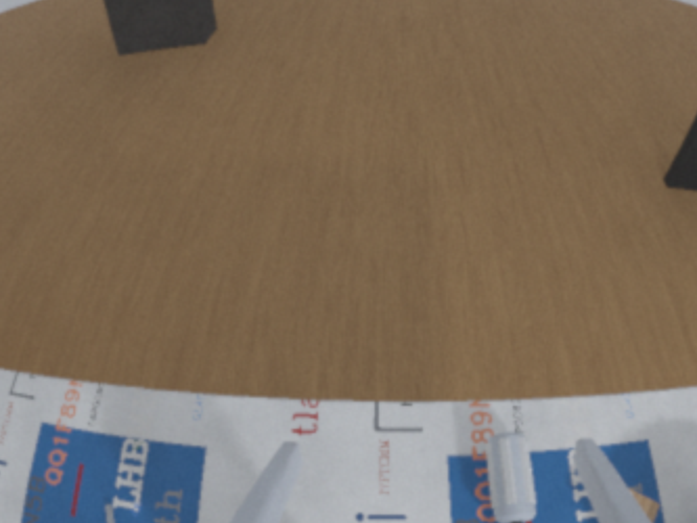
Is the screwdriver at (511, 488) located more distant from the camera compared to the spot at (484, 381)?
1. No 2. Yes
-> 1. No
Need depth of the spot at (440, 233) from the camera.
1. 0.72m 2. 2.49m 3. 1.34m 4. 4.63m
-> 3. 1.34m
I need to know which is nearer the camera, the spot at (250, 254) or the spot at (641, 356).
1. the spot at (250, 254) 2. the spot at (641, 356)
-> 2. the spot at (641, 356)
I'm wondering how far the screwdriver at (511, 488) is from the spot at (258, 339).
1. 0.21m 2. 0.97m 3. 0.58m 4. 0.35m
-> 2. 0.97m
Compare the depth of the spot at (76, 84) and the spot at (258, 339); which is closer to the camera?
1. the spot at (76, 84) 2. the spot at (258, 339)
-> 2. the spot at (258, 339)
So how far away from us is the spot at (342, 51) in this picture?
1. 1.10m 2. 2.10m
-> 2. 2.10m
